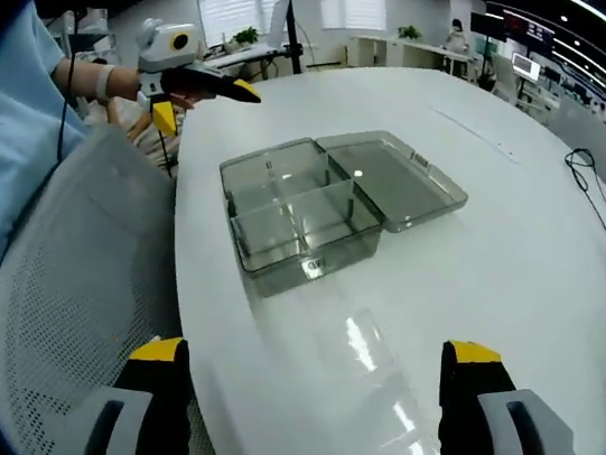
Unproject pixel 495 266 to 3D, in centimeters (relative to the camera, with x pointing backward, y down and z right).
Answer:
(-18.1, 3.7, 19.7)

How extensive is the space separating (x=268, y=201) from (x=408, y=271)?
169 mm

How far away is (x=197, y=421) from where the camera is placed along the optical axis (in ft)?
0.417

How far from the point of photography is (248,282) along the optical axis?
0.203 meters

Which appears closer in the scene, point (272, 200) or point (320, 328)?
point (320, 328)

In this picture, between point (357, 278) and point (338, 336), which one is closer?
point (338, 336)

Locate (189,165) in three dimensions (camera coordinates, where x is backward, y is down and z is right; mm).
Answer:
(-360, -106, -192)

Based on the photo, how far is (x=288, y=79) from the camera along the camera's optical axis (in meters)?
0.699

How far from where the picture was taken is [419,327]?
0.158 metres

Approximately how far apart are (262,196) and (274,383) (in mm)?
202

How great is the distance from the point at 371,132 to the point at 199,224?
0.253 meters

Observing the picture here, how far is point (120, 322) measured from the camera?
0.162m

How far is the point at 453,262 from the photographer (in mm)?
192

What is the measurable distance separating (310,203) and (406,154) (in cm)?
16.0

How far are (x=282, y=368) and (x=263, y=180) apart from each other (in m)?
0.215

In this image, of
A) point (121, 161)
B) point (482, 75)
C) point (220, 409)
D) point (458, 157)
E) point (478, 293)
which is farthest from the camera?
point (482, 75)

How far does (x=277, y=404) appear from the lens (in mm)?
132

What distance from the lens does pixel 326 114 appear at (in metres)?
0.434

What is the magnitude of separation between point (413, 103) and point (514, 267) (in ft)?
1.512

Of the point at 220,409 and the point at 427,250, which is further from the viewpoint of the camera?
the point at 427,250

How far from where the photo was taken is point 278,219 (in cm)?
20.5

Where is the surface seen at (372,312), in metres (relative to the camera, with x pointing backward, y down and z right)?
(-0.173, 0.067, 0.055)

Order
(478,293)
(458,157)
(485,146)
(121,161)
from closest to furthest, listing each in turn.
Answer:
(478,293), (121,161), (458,157), (485,146)
